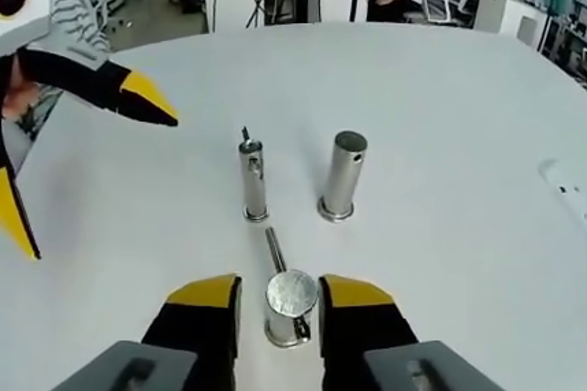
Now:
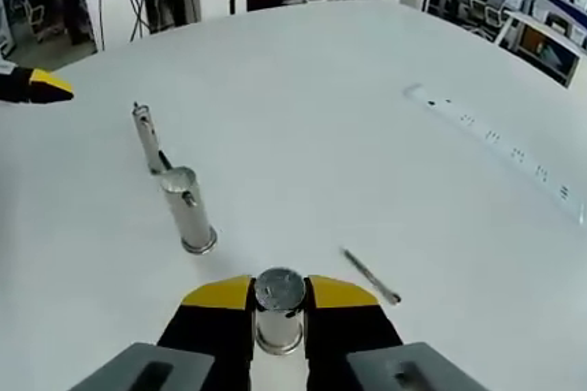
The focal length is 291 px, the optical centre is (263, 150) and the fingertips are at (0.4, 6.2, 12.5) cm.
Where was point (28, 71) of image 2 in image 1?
[120, 72]
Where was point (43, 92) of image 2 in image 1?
[134, 103]
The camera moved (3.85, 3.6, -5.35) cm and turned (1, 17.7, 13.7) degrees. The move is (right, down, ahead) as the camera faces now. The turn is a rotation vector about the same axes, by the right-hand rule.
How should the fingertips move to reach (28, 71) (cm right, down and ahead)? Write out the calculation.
Match in image 1: (120, 72)
Lens distortion: too large to triangulate
Depth by eye ≈ 19.1 cm
Right of the camera ≈ -21.4 cm
Down from the camera ≈ -7.1 cm
From the fingertips = (right, down, depth) - fingertips = (-21.4, -7.1, 19.1) - (0.4, 6.2, 12.5) = (-21.8, -13.3, 6.6) cm
If I closed now, would that point be between the fingertips? no
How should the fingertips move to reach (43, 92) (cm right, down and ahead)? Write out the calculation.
Match in image 1: (134, 103)
Lens distortion: too large to triangulate
Depth by eye ≈ 20.1 cm
Right of the camera ≈ -19.8 cm
Down from the camera ≈ -5.2 cm
From the fingertips = (right, down, depth) - fingertips = (-19.8, -5.2, 20.1) - (0.4, 6.2, 12.5) = (-20.2, -11.4, 7.6) cm
If I closed now, would that point be between the fingertips? no
